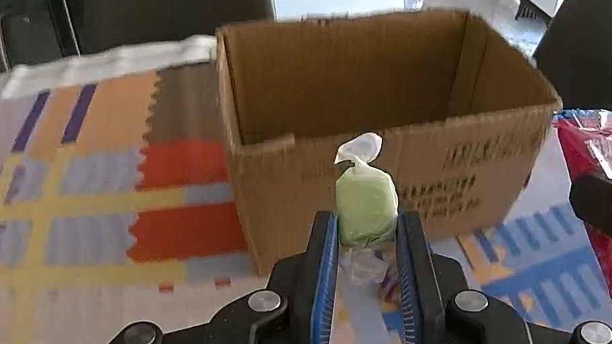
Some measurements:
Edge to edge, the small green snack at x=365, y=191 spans 0.7 in.
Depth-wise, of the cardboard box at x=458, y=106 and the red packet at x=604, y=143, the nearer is the red packet.
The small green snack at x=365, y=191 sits 4.9 in from the camera.
